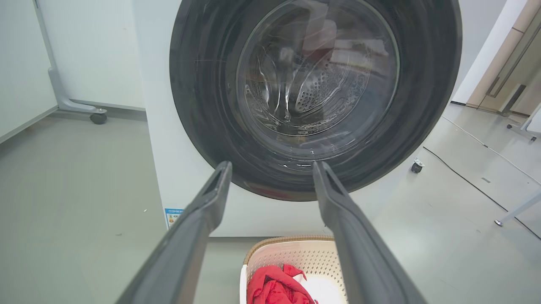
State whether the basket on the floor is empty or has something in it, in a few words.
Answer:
has something in it
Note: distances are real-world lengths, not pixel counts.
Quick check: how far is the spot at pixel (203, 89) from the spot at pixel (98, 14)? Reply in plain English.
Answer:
My estimate is 0.897 m.
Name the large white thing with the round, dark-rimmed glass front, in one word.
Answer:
washer
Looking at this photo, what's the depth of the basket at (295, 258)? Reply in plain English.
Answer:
Roughly 0.515 m from the viewpoint.
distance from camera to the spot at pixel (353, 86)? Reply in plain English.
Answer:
The depth is 0.408 m.
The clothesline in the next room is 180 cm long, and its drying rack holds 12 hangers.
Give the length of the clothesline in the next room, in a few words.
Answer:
180 cm
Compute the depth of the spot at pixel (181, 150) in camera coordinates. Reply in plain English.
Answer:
0.408 m from the camera.
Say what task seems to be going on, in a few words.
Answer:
doing laundry
